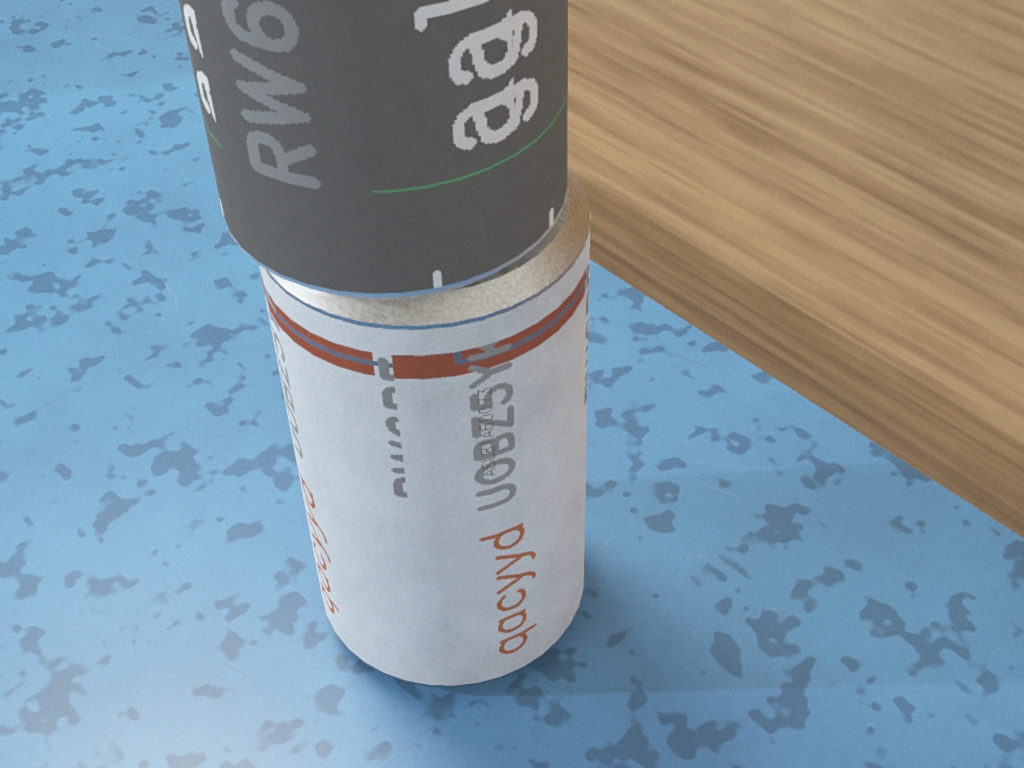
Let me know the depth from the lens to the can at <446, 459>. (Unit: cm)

27.8 cm

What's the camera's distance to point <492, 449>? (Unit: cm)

28.0 cm

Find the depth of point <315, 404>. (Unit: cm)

27.9 cm

